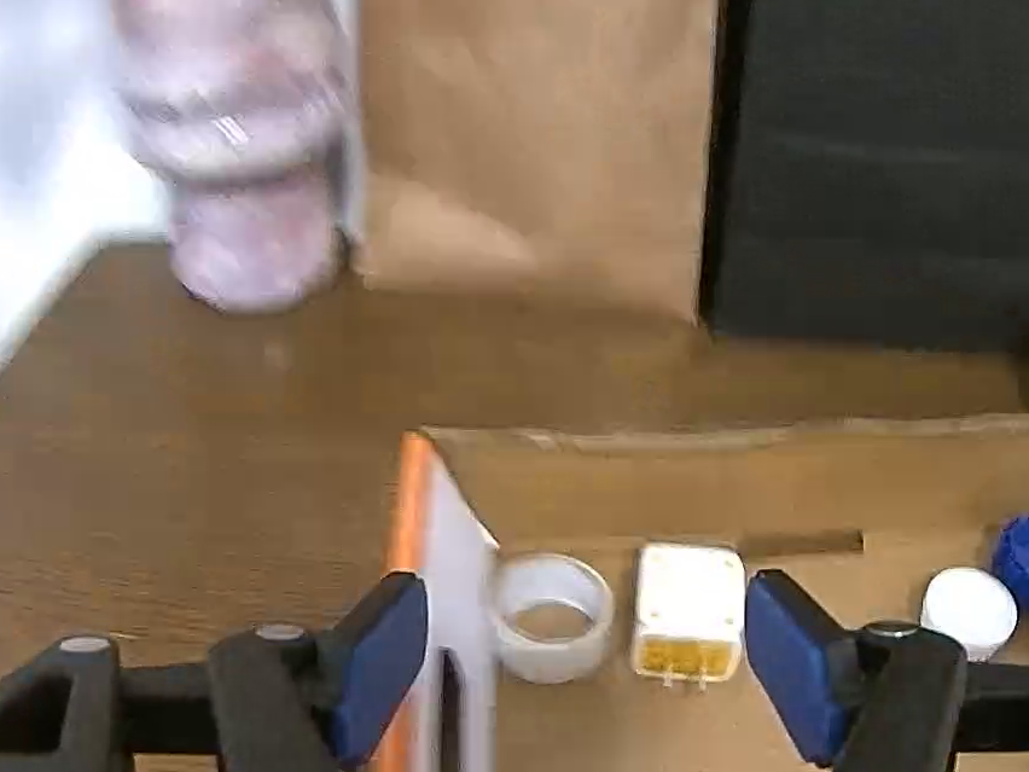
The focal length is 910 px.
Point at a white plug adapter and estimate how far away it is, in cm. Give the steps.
Position in the image: (687, 608)
Edge pixels: (684, 682), (694, 546)
Size in pixels = sqrt((694 - 684)**2 + (682 - 546)**2) = 136 px
Real size ~ 5.3 cm
Depth = focal length * real size / size in pixels = 910 * 5.3 / 136 = 35.5 cm
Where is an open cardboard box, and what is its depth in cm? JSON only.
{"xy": [788, 457], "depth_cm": 36.3}
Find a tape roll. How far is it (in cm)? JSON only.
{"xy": [552, 617], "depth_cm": 33.8}
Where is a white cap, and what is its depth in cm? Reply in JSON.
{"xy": [969, 608], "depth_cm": 34.5}
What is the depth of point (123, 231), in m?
0.62
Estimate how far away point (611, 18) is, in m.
0.46
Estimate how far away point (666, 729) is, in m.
0.32
